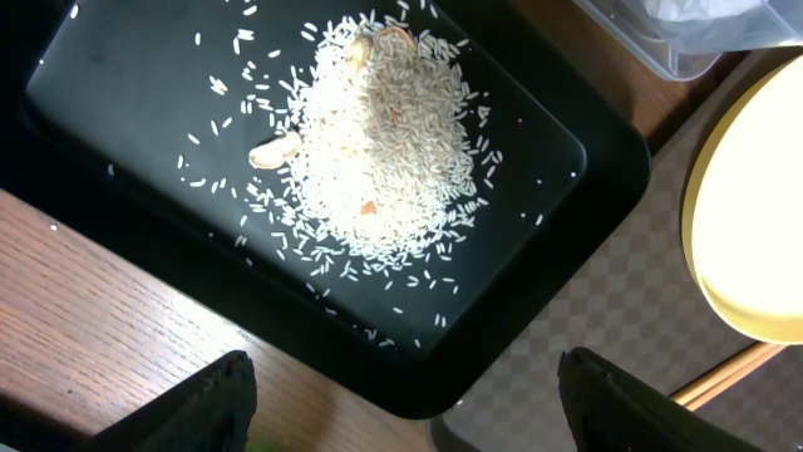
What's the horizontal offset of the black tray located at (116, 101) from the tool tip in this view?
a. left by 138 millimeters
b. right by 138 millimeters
a
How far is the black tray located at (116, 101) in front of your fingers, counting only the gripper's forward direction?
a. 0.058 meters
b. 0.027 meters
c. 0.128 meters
c
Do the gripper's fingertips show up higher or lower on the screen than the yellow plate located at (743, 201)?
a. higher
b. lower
b
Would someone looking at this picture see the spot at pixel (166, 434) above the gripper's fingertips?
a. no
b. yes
a
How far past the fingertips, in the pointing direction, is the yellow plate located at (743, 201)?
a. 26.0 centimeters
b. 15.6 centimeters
b
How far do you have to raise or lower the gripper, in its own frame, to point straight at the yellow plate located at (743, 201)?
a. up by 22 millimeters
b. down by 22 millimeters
b
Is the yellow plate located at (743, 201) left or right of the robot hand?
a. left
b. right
b
